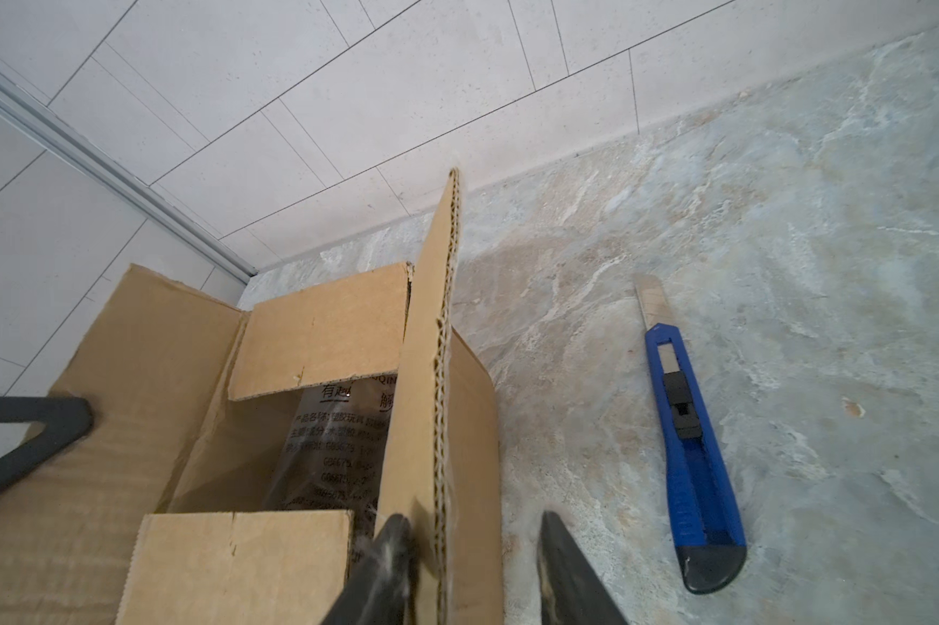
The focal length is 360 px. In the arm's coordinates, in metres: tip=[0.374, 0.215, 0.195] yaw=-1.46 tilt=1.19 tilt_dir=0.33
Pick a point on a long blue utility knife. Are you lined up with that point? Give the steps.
Long blue utility knife: at (702, 502)
Going straight down, the gripper lands at: (461, 536)
Offset right in the image: about 0.066 m
Offset up in the image: about 0.035 m
Image right, in the arm's axes = (cos(yaw), sin(yaw)) = (cos(-1.46), sin(-1.46)) = (0.111, -0.994)
Image up, in the arm's axes = (-sin(yaw), cos(yaw)) = (0.994, 0.111)
Move = offset right * image right + offset up * image up = 0.066 * (0.111, -0.994) + 0.035 * (0.994, 0.111) = (0.042, -0.062) m
Goal = tip + move = (0.374, 0.215) + (0.042, -0.062) = (0.416, 0.153) m
Distance to move = sqrt(0.042^2 + (-0.062)^2) = 0.075 m
Lined up (within 0.02 m)? 0.075 >= 0.02, so no
